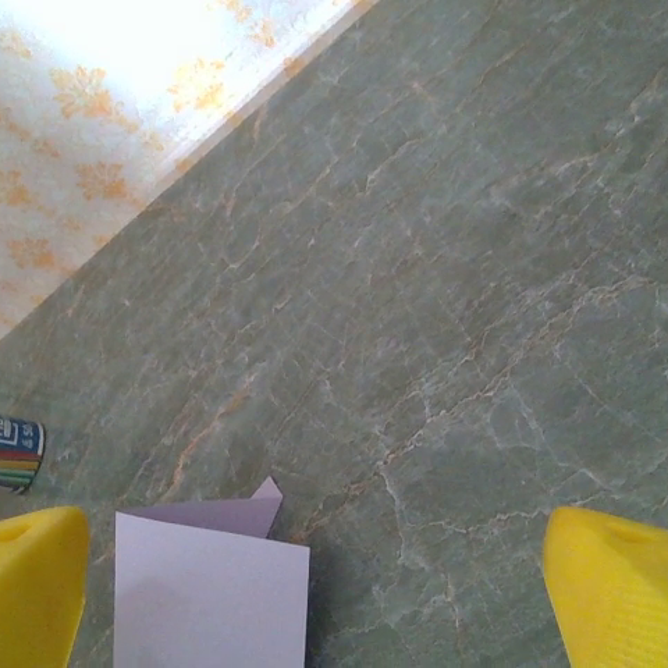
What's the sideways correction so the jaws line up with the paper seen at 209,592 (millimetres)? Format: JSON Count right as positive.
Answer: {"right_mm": -48}
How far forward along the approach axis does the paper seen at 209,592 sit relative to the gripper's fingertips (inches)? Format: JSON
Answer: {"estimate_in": 3.8}
